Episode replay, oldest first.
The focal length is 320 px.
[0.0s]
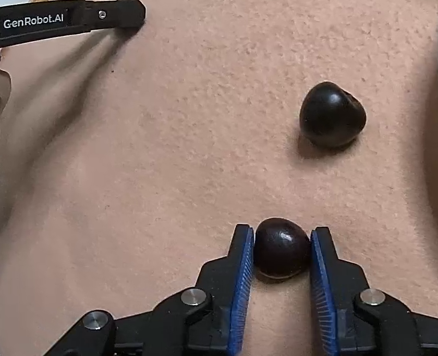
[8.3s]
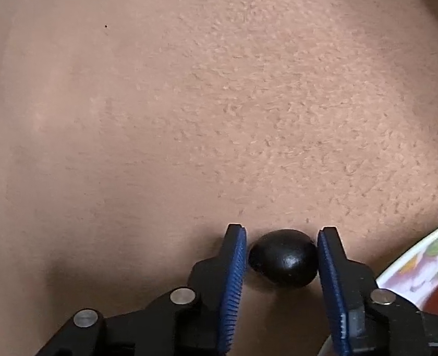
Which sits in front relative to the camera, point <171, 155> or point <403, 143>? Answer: point <403, 143>
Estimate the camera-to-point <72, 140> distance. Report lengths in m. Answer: approximately 0.169 m
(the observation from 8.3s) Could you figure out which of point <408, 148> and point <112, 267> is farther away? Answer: point <112, 267>
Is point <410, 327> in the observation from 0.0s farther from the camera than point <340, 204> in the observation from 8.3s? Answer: no
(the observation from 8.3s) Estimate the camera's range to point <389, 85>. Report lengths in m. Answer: approximately 0.128 m
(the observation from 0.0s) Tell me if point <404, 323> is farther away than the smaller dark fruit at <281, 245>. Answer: no
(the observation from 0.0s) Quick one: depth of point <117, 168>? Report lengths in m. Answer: approximately 0.179 m
